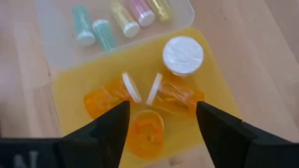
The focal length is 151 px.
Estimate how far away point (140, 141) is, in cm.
18.4
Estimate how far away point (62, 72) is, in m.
0.241
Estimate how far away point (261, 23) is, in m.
0.246
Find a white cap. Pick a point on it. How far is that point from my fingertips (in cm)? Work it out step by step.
Where the fingertips would meet: pixel (164, 110), depth ≈ 10.9 cm
White cap: pixel (183, 55), depth ≈ 17.2 cm
Forward = object depth − fingertip depth = 17.2 − 10.9 = 6.3 cm
Right of the fingertips ≈ 2.8 cm
Down from the fingertips ≈ -5.2 cm
Total distance = √(forward² + right² + down²) = √(6.3² + 2.8² + (-5.2)²) = 8.6 cm
